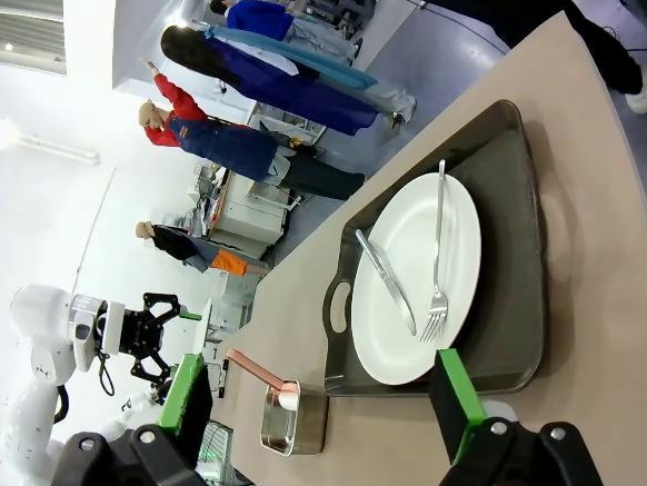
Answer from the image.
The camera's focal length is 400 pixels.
Question: distance the surface at (365, 1) and the surface at (407, 278)
Answer in centimetres.
Answer: 376.0

Question: So how far away from us is the surface at (370, 31) in this picture in centimetres?
Answer: 349.8

Question: Check if the surface at (407, 278) is closer to camera than the surface at (365, 1). True or false?
Answer: true

Question: Tell me the distance from the viewpoint to the surface at (6, 101). Answer in centimetres.
Answer: 393.2

Question: Distance of the surface at (352, 397) from the lens in centimetres?
Answer: 55.4

Question: Tell me how far it is between the surface at (6, 101) and the surface at (370, 31). Answer in centimetres.
Answer: 468.7

Question: What is the Euclidean distance between the surface at (376, 418) and the surface at (546, 403) in centimetres?
Answer: 25.9

